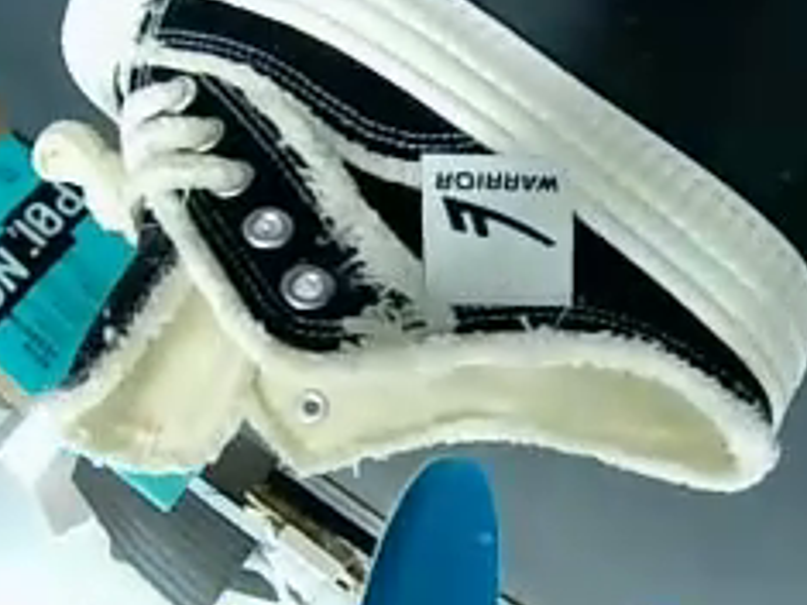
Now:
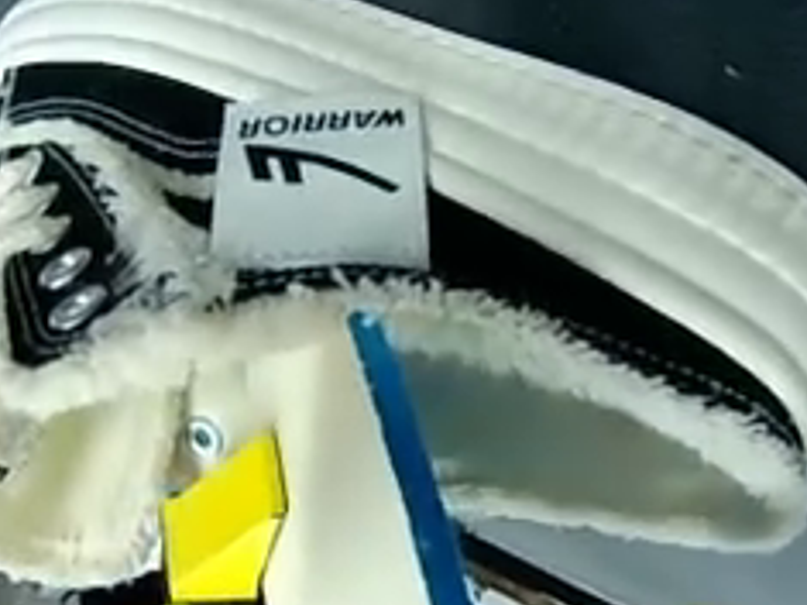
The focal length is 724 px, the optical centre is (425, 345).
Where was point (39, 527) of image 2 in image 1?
[124, 416]
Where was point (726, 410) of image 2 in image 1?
[740, 402]
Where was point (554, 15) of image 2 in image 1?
[674, 105]
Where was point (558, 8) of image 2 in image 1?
[680, 102]
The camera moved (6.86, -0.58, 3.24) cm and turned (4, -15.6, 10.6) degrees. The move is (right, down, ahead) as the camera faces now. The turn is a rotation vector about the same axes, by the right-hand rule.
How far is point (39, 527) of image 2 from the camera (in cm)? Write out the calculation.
Match in image 1: (124, 416)
Lens distortion: too large to triangulate
Depth: about 14.8 cm
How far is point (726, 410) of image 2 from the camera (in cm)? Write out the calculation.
Match in image 1: (740, 402)
Lens distortion: too large to triangulate
Depth: about 10.3 cm
